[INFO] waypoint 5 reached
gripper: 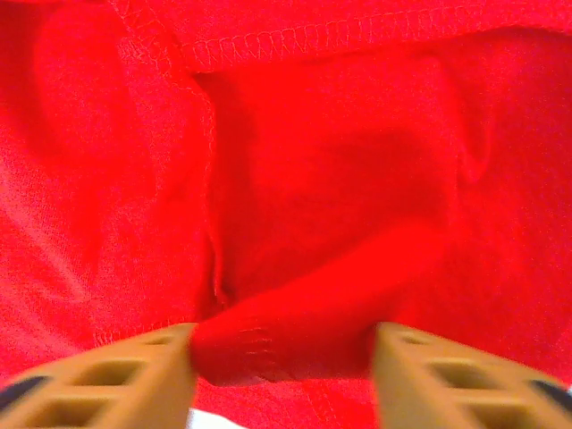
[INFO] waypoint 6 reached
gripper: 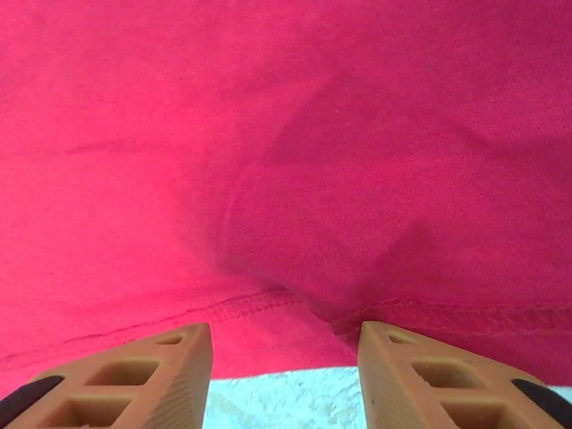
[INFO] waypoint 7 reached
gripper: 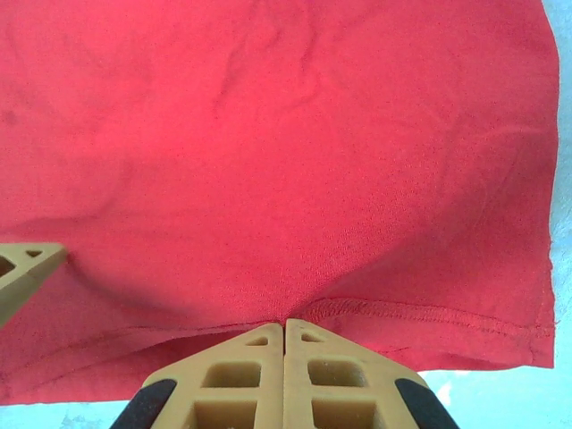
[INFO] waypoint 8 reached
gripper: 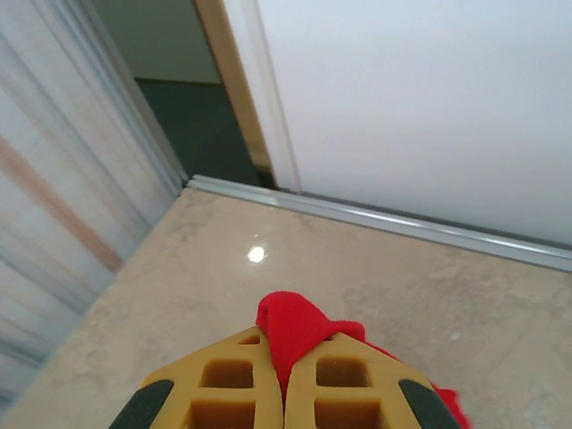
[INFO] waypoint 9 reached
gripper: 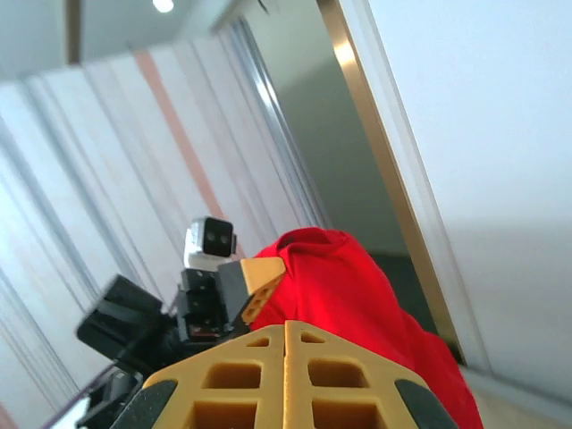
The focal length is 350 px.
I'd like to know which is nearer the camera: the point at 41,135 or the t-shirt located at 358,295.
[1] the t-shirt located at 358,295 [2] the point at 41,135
1
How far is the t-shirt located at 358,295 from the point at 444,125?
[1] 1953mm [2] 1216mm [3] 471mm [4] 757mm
3
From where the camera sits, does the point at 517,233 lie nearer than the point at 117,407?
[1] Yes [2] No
2
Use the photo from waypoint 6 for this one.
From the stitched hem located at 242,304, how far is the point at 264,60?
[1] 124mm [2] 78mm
2
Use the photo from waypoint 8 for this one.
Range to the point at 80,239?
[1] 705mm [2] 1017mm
1
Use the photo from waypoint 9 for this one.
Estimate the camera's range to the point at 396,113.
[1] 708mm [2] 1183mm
1
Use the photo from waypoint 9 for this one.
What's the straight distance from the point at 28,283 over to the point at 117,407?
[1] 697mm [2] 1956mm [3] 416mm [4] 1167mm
3
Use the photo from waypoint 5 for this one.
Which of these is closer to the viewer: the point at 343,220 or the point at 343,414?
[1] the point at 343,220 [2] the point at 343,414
1
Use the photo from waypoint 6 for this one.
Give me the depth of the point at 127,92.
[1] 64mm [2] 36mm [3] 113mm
3
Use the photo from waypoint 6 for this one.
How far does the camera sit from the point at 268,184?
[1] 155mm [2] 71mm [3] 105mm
3
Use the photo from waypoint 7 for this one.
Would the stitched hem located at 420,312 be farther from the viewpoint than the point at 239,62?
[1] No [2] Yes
1
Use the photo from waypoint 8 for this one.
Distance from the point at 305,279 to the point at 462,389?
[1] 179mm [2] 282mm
2
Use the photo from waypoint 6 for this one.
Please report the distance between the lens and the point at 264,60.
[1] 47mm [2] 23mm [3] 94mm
3
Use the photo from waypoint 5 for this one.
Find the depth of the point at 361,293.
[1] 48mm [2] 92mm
2
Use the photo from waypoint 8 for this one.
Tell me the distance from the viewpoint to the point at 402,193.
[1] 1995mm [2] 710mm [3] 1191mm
2
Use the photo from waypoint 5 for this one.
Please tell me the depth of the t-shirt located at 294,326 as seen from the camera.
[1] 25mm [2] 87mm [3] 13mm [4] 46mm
2
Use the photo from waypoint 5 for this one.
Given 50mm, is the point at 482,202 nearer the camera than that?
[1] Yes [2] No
2
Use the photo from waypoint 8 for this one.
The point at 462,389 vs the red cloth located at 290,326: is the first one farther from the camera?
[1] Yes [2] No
1
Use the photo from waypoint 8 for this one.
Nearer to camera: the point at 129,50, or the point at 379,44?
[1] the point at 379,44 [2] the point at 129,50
1
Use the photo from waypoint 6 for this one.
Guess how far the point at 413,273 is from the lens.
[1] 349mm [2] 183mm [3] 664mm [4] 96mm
4
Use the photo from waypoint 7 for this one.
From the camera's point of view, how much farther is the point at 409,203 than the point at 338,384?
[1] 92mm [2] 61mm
1
